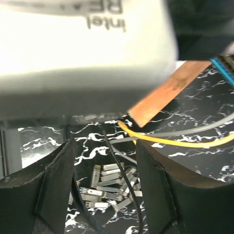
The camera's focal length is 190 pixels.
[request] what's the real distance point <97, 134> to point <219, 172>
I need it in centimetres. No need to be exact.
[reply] Approx. 39 centimetres
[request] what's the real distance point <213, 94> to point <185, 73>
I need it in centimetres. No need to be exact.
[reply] Approx. 12 centimetres
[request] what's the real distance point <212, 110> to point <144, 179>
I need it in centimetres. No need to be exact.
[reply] Approx. 58 centimetres
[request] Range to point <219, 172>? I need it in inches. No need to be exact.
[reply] Approx. 23 inches
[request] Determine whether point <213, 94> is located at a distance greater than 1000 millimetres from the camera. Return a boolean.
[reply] False
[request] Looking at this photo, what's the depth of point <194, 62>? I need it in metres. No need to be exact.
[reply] Approx. 0.61 metres
